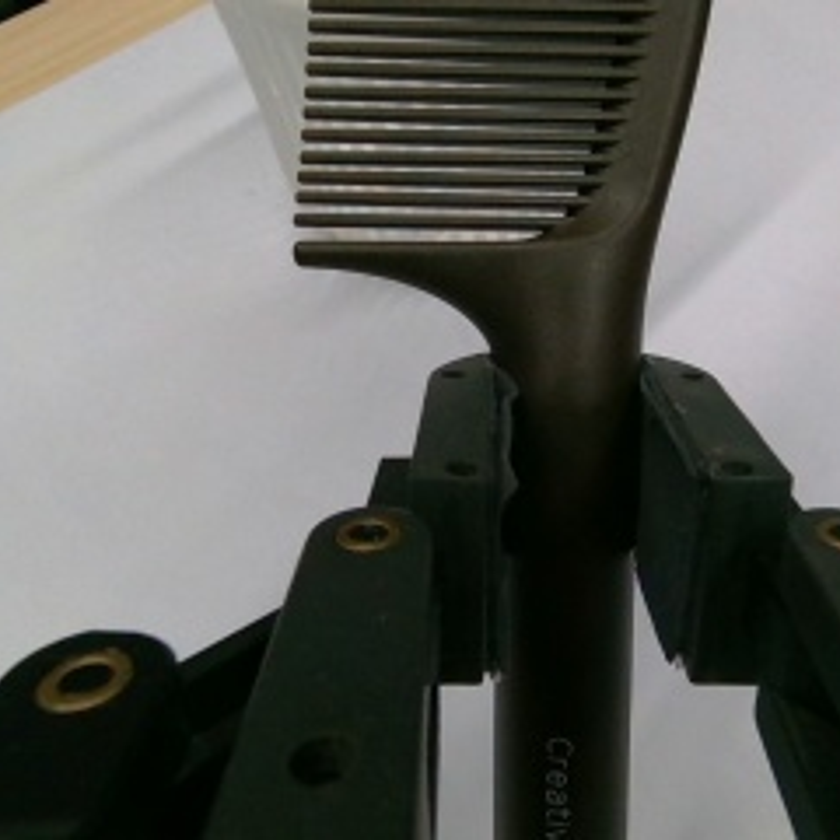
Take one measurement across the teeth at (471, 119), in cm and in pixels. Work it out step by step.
Real span: about 3.9 cm
Edges: (306, 119), (621, 119)
Span in the image = 621 - 306 = 315 px
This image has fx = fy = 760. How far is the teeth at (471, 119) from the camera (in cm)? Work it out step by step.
Distance from the camera = focal length * real span / span in the image = 760 * 3.9 / 315 = 9.4 cm
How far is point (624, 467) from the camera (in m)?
0.100
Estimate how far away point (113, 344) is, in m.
0.228
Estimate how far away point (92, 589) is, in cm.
18.8
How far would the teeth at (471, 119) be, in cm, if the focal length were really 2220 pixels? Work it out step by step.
Distance from the camera = focal length * real span / span in the image = 2220 * 3.9 / 315 = 27.5 cm
